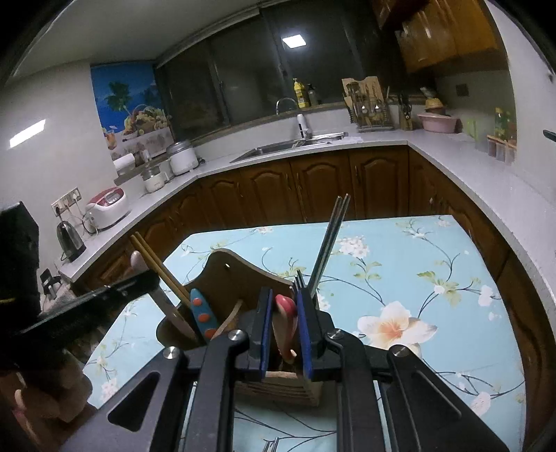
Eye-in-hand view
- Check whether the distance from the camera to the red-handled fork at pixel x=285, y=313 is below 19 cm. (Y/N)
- Y
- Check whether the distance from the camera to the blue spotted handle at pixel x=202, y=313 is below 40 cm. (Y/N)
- Y
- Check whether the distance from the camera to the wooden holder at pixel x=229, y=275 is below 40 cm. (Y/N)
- Y
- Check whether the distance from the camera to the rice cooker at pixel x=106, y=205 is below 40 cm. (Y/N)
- N
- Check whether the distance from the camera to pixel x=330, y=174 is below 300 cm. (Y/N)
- Y
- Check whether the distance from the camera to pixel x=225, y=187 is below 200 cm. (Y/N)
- Y
